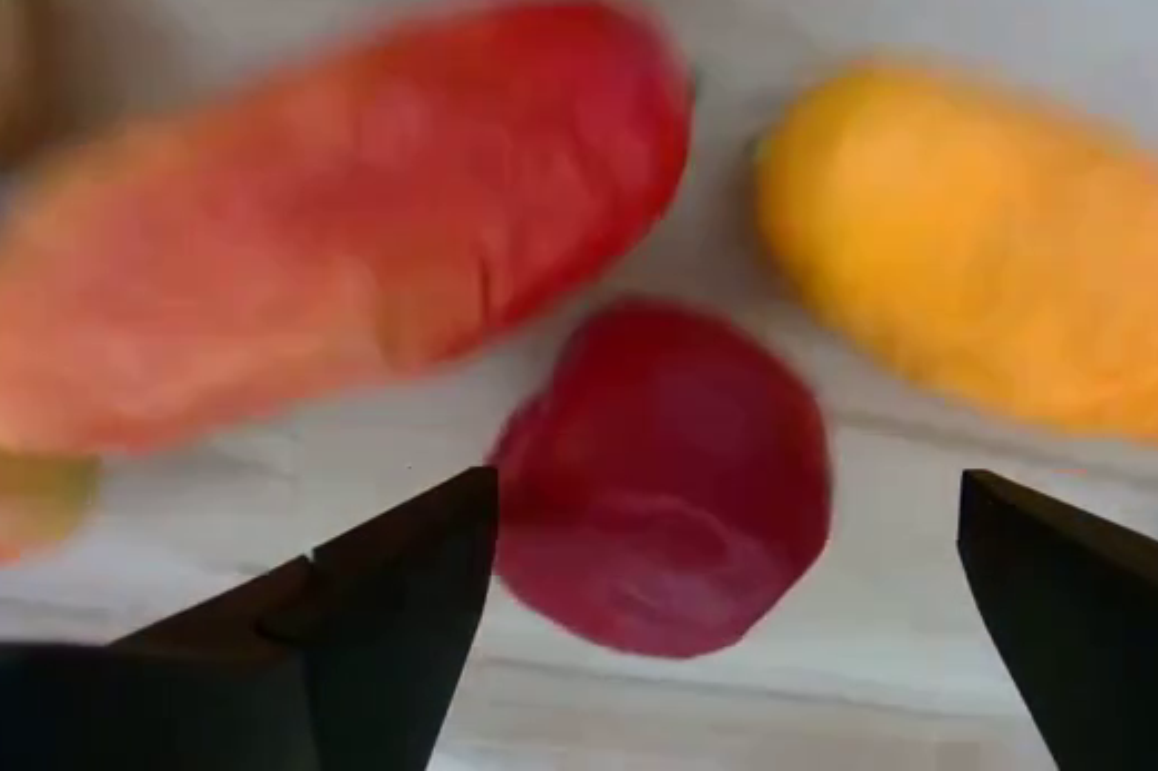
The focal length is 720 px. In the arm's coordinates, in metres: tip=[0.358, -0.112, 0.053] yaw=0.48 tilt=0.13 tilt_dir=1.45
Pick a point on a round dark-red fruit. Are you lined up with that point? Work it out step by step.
Round dark-red fruit: at (661, 481)
Going straight down, the gripper lands at: (729, 490)
Error right in the picture ≈ -0.011 m
Error up in the picture ≈ 0.002 m
Picture right, in the arm's axes = (cos(yaw), sin(yaw)) = (cos(0.48), sin(0.48)) = (0.887, 0.462)
Picture up, in the arm's axes = (-sin(yaw), cos(yaw)) = (-0.462, 0.887)
Move = error right × picture right + error up × picture up = -0.011 × (0.887, 0.462) + 0.002 × (-0.462, 0.887) = (-0.011, -0.003) m
Goal = tip + move = (0.358, -0.112) + (-0.011, -0.003) = (0.347, -0.115) m
Distance to move = √((-0.011)² + (-0.003)²) = 0.011 m
Lined up (within 0.02 m)? 0.011 < 0.02, so yes
